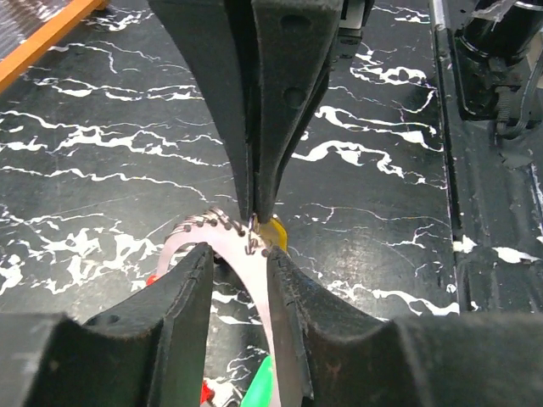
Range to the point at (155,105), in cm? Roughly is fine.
33 centimeters or so.
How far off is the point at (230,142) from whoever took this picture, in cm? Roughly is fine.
About 15 centimeters from the camera.
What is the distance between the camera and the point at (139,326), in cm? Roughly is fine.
About 6 centimeters from the camera.
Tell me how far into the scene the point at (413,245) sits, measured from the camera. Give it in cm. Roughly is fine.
28 centimeters, roughly.
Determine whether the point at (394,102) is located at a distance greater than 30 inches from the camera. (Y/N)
N.
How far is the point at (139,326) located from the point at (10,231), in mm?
Straight line: 268 millimeters.
